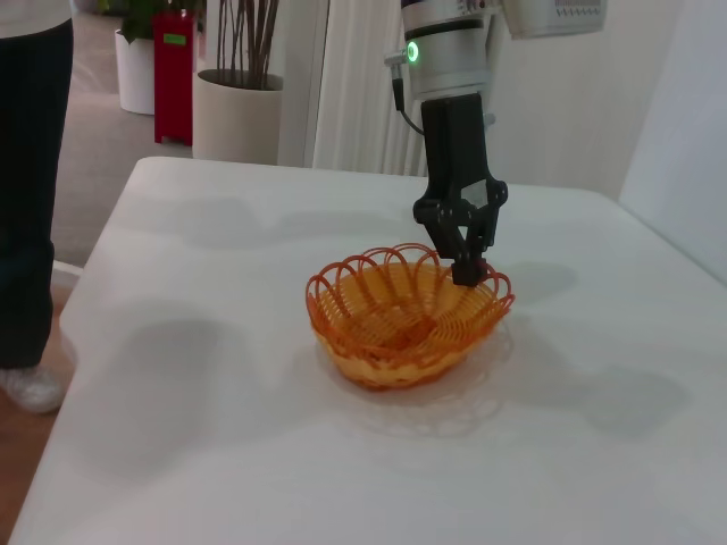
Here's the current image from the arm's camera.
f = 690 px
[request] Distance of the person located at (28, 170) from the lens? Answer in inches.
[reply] 49.7
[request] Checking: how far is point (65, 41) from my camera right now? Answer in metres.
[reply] 1.191
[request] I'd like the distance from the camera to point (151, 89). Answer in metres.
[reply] 2.836
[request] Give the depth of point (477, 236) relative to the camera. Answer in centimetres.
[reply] 49.2
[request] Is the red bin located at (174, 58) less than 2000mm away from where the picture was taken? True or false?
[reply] false
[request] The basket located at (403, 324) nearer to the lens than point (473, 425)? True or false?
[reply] false
